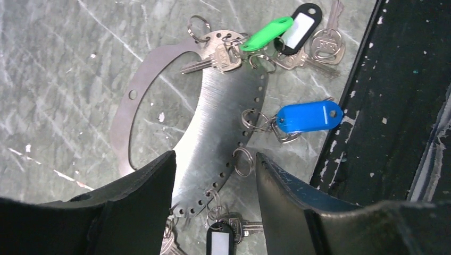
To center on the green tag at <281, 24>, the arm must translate right.
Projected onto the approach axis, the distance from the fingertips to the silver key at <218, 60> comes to 87 mm.
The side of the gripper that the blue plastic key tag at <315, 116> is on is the right.
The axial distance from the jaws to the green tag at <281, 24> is 95 mm.
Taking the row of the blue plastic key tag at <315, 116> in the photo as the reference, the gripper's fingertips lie below it.
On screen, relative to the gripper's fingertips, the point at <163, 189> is lower.
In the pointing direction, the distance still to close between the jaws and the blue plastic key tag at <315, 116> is 37 mm.
